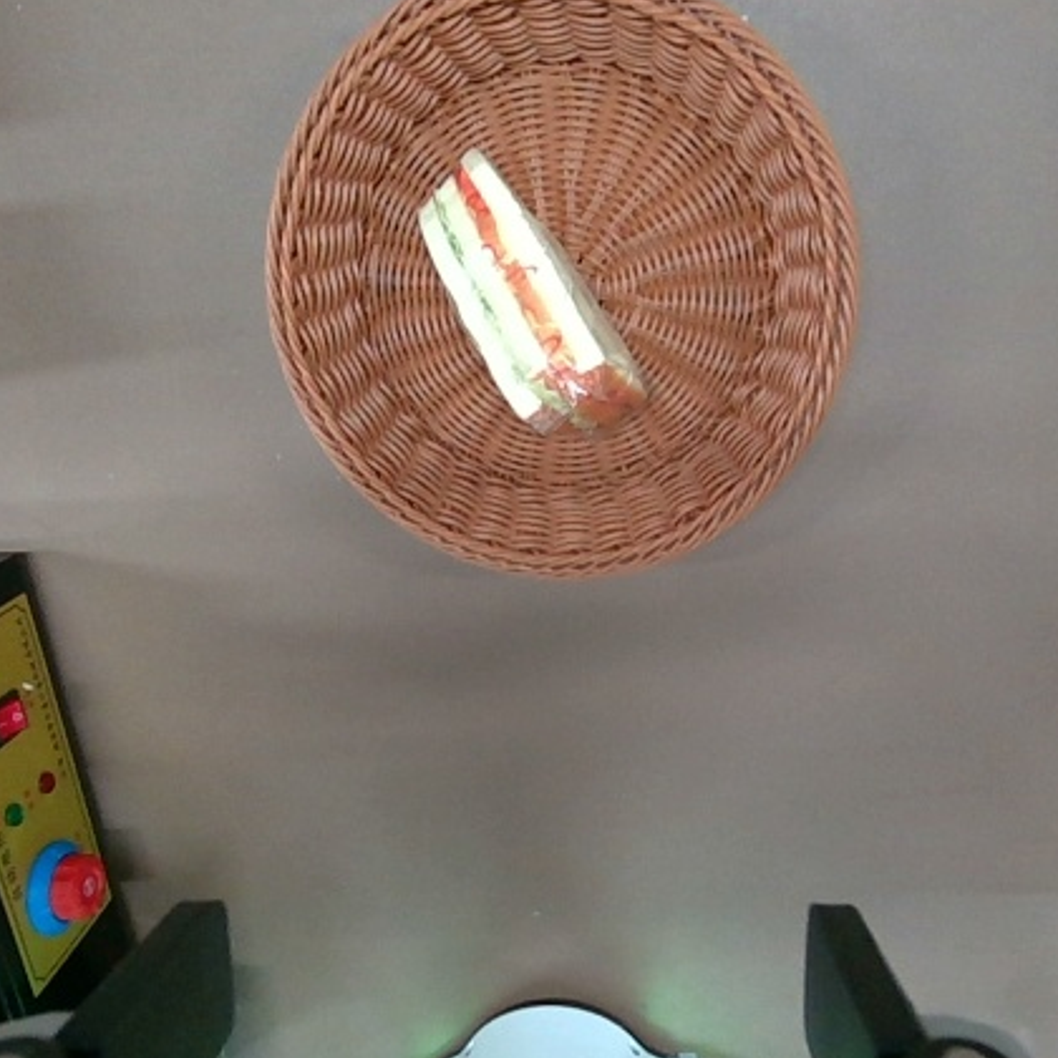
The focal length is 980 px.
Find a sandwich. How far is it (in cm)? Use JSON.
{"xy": [555, 353], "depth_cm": 42.7}
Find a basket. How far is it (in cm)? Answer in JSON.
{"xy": [633, 112], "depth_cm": 48.9}
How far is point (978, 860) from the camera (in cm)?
65.8
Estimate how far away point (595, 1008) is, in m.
0.72
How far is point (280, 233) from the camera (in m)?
0.48
